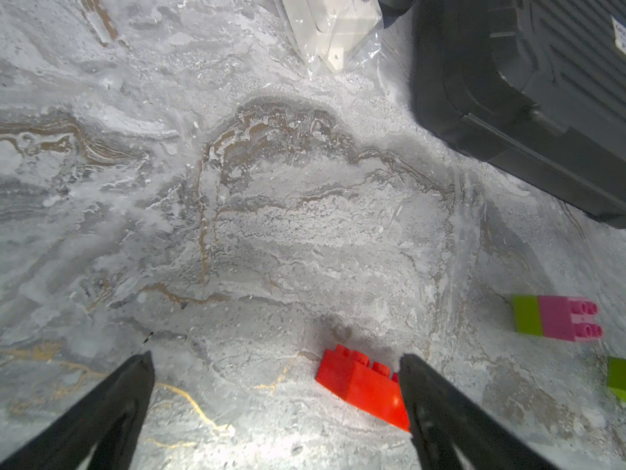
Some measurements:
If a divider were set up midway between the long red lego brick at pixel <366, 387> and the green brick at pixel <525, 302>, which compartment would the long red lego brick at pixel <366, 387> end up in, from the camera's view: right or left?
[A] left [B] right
[A]
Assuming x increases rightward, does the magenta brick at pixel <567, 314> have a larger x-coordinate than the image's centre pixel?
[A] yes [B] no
[A]
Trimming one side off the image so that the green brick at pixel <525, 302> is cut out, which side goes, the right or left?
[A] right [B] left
[A]
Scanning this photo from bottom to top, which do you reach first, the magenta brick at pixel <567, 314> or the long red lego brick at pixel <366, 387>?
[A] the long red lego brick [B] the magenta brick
[A]
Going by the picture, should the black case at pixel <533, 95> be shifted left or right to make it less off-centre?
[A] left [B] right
[A]
